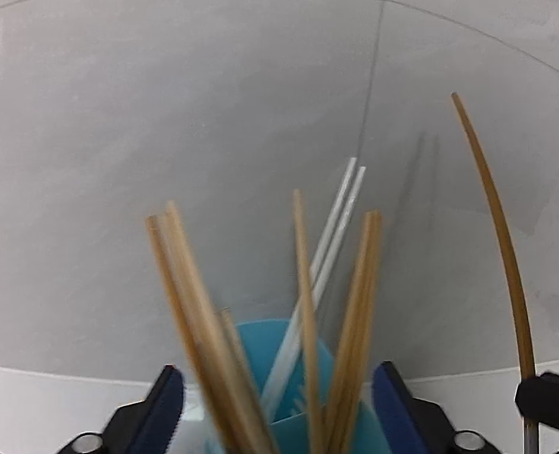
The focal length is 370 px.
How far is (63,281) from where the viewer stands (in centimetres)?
25.4

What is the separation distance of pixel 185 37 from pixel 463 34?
0.585 feet

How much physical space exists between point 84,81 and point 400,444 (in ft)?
0.802

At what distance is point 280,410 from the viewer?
219 mm

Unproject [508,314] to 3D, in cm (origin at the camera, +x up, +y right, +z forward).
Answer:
(-8.4, 24.4, 32.5)

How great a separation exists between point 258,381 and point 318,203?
12.9cm

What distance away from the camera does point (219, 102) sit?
0.213 metres

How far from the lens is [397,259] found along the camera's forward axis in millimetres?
279

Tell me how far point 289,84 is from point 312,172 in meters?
0.060

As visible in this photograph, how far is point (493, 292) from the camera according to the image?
308 mm

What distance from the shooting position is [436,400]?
328mm

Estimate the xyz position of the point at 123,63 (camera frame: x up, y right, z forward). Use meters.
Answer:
(0.103, -0.093, 0.194)

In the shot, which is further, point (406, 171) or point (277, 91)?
point (406, 171)

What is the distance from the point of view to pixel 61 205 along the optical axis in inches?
8.96

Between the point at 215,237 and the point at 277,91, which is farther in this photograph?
the point at 215,237

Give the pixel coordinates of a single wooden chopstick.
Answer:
[501,229]

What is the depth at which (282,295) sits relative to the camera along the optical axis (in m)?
0.283

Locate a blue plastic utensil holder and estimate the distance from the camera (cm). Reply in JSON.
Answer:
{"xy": [262, 340], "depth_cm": 22.6}

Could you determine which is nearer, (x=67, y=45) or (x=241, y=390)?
(x=241, y=390)
